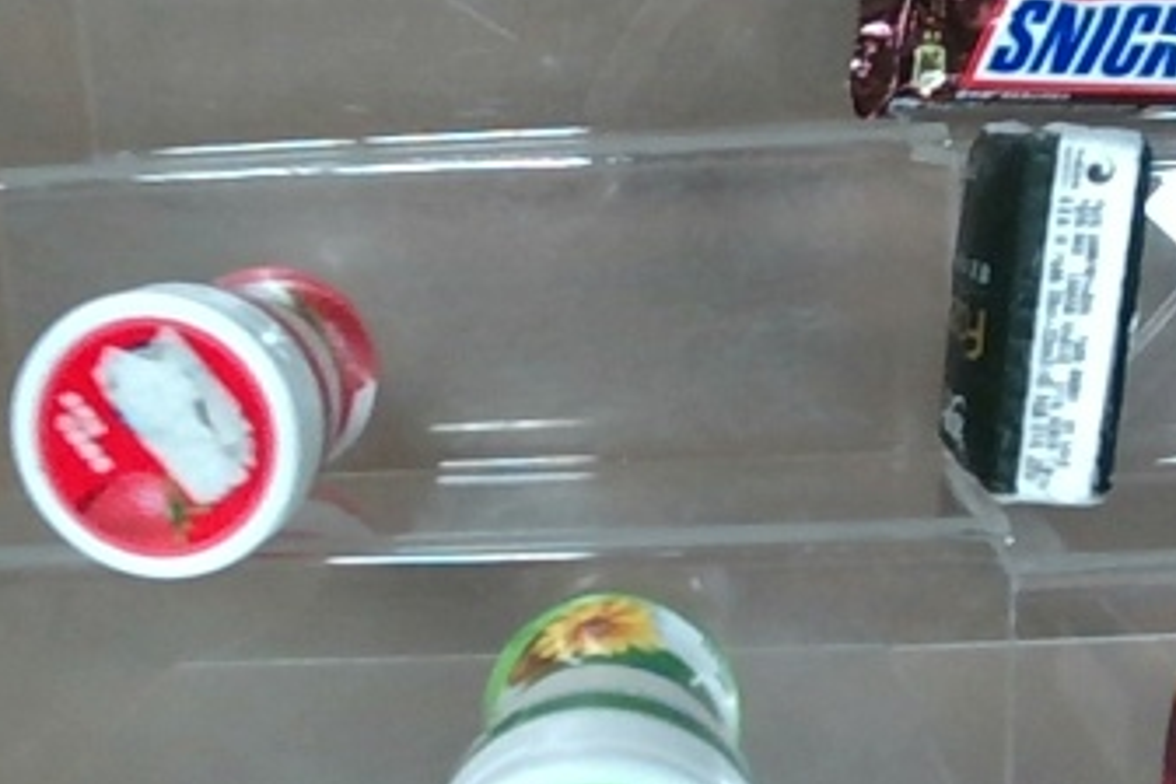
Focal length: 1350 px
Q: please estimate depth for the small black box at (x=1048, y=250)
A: The camera is 266 mm from the small black box at (x=1048, y=250).
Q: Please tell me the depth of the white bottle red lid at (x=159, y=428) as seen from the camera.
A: I'd say 249 mm.
